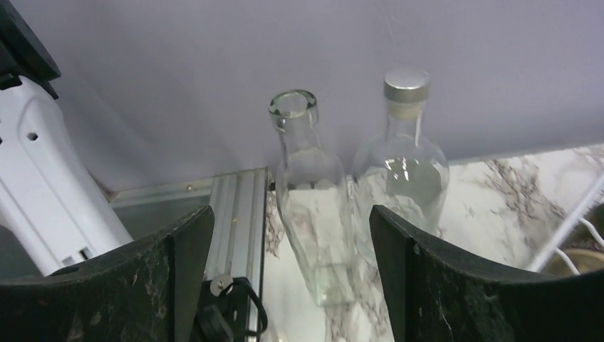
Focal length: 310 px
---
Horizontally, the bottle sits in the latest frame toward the right.
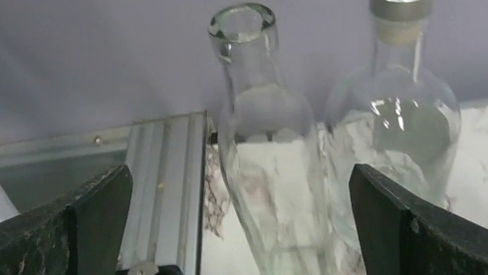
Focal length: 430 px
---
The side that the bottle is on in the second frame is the right.
